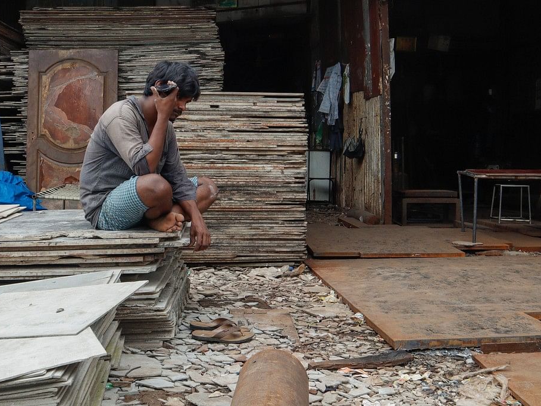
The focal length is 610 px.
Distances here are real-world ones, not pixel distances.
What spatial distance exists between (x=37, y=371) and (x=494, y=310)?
9.78 feet

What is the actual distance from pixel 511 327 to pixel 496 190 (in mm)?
9855

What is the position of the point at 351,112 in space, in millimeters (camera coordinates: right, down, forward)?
(1391, -1548, 10486)

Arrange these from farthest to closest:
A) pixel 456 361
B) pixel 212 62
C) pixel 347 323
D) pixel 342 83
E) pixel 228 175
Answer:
pixel 342 83
pixel 212 62
pixel 228 175
pixel 347 323
pixel 456 361

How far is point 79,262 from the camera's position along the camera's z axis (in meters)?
3.48

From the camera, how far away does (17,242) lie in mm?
3408

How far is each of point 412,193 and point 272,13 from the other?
17.3 ft

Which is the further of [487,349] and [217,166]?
[217,166]

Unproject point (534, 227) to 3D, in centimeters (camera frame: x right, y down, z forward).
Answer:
(358, 33, 817)

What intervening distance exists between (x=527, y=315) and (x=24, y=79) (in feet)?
21.7

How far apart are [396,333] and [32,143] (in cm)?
583

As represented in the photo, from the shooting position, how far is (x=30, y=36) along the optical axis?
814cm

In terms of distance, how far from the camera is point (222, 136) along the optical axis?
603 cm

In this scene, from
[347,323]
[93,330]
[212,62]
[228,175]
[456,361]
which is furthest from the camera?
[212,62]

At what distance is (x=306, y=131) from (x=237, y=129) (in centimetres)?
69

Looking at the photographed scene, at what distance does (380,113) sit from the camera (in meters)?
8.64

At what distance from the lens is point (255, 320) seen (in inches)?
160

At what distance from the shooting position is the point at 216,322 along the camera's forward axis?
12.8 feet

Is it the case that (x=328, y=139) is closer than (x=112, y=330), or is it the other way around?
(x=112, y=330)

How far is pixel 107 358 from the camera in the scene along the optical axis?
9.33 feet

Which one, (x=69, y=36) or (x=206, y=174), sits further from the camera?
(x=69, y=36)

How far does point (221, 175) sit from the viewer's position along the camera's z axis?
599 centimetres

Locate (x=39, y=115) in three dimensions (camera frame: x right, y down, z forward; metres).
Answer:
(-2.86, -1.09, 7.79)
